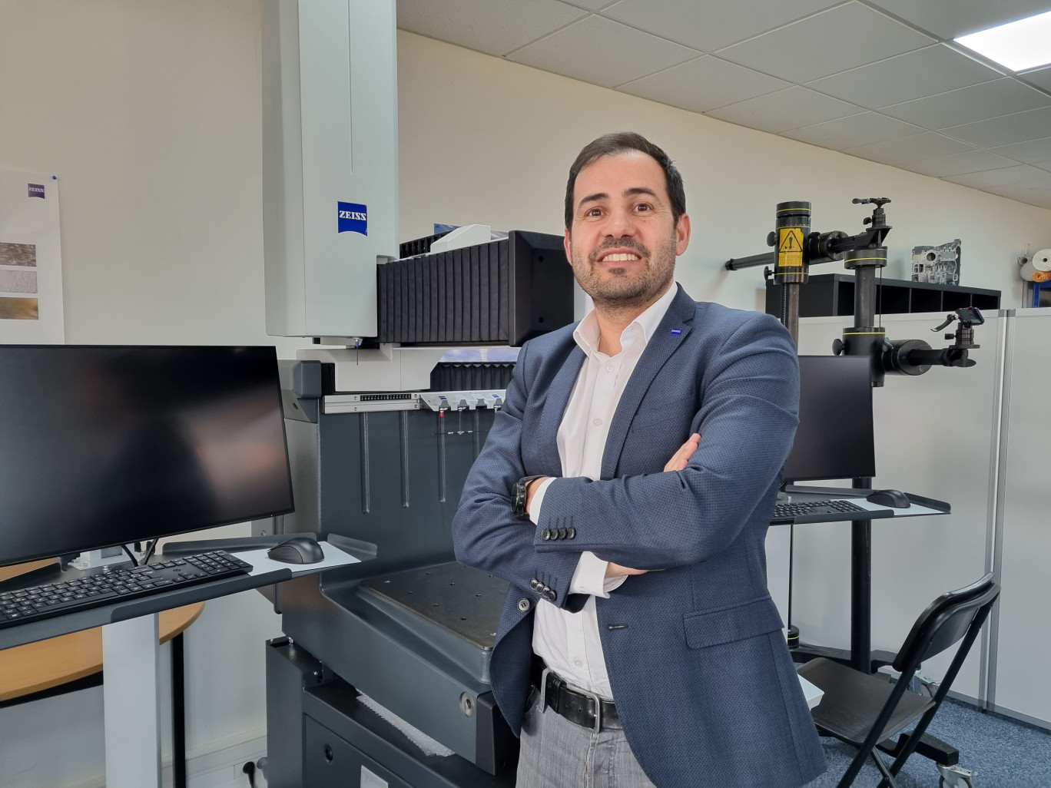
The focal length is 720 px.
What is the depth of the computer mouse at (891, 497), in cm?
240.6
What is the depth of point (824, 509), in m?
2.262
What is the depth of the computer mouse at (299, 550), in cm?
133.1
